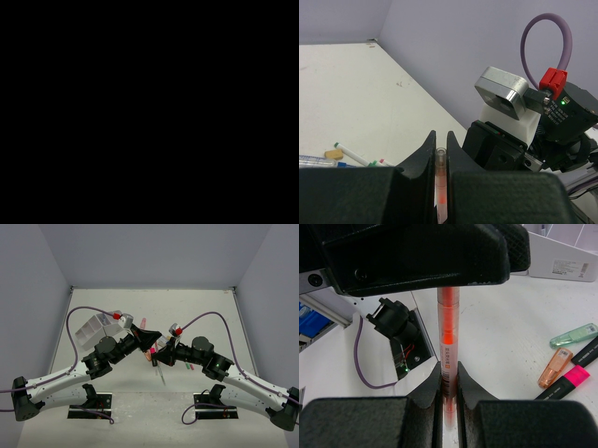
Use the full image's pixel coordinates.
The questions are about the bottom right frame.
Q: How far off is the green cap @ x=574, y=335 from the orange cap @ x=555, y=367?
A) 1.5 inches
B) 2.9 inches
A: B) 2.9 inches
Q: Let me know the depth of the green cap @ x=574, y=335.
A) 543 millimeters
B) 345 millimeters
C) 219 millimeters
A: B) 345 millimeters
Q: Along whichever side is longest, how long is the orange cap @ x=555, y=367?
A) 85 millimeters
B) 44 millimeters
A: A) 85 millimeters
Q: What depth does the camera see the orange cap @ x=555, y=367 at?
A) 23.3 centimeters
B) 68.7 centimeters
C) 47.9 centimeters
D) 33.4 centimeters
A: D) 33.4 centimeters
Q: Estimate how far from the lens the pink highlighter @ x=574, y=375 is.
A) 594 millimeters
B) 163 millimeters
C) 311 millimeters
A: C) 311 millimeters
